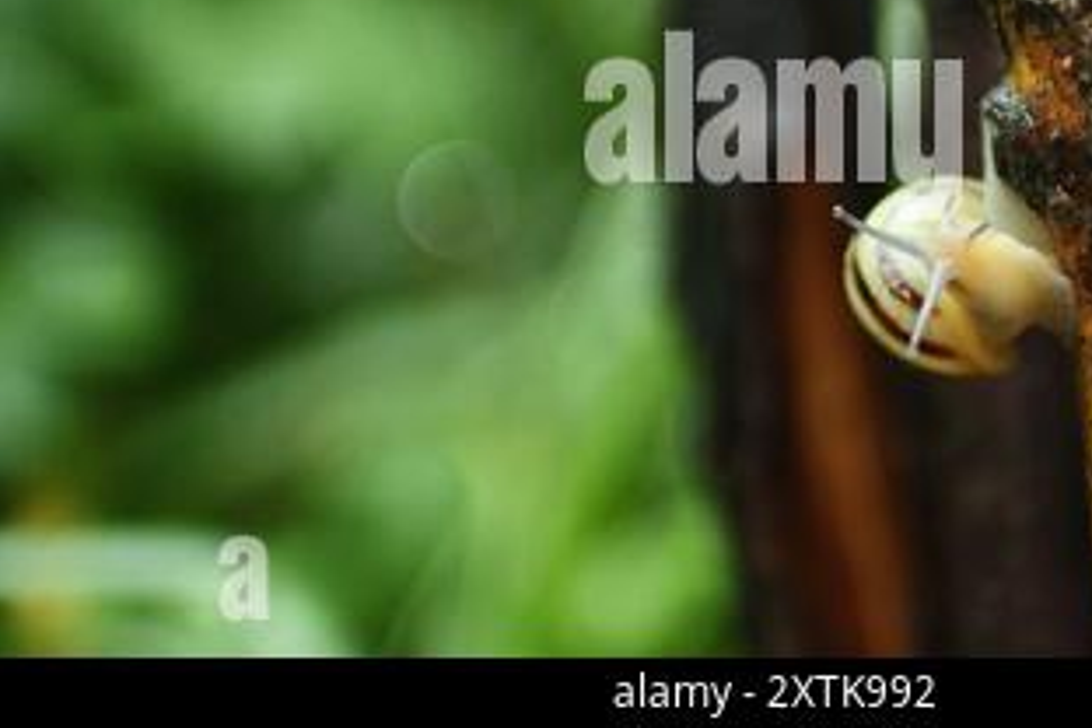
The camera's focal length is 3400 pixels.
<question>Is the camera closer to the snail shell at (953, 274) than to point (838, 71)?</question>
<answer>yes</answer>
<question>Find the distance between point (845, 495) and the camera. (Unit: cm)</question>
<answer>37.3 cm, roughly.</answer>
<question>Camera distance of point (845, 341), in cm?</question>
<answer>Approximately 37.0 cm.</answer>
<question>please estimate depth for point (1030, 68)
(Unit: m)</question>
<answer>Close to 0.244 m.</answer>
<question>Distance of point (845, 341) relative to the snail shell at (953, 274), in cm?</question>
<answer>roughly 9.7 cm</answer>
